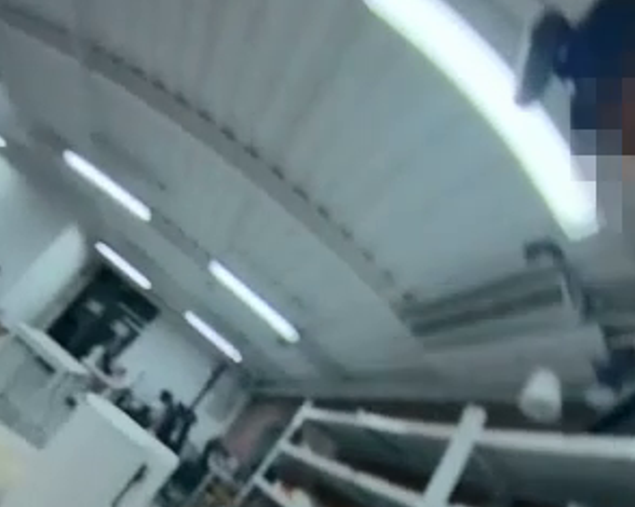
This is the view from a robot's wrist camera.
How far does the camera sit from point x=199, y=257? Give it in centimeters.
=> 404.2cm
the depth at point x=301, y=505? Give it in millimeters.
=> 1963mm
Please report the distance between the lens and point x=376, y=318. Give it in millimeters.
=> 3213mm
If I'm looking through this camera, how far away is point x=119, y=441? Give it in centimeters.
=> 33.9cm
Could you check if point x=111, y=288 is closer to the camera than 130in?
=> no
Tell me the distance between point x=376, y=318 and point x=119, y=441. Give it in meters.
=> 3.018m
